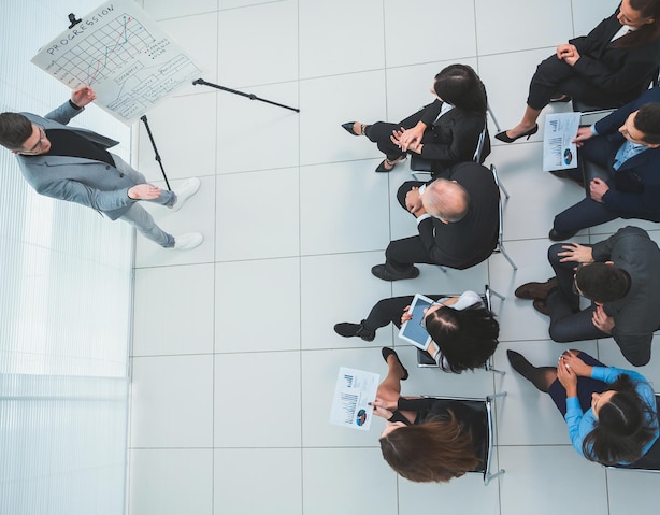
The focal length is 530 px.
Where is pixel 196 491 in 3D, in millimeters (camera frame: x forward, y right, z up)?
(3575, -908, -1590)

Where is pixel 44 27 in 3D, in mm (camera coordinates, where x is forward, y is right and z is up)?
(3208, -1736, 1399)

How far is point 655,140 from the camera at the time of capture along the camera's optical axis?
7.79ft

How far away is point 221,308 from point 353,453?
133 centimetres

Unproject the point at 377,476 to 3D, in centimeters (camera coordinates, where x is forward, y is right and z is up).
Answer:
(336, 30, -140)

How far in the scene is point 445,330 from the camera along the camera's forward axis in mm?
2485

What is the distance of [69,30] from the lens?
2.76 metres

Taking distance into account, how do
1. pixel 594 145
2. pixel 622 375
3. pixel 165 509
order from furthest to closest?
pixel 165 509 > pixel 594 145 > pixel 622 375

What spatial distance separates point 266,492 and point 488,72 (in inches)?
126

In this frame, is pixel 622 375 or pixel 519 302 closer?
pixel 622 375

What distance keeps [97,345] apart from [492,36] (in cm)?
341

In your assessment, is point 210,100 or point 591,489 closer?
point 591,489

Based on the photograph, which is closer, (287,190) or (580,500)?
(580,500)

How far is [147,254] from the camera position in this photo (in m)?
3.90

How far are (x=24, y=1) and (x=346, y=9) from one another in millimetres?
2105

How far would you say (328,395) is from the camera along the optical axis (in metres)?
3.49

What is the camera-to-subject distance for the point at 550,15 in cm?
359

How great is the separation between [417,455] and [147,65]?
2.59 meters

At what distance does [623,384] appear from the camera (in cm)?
244

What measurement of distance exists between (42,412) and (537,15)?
401cm

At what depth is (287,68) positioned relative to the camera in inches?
155

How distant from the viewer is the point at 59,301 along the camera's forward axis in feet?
10.6

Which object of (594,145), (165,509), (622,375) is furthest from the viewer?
(165,509)
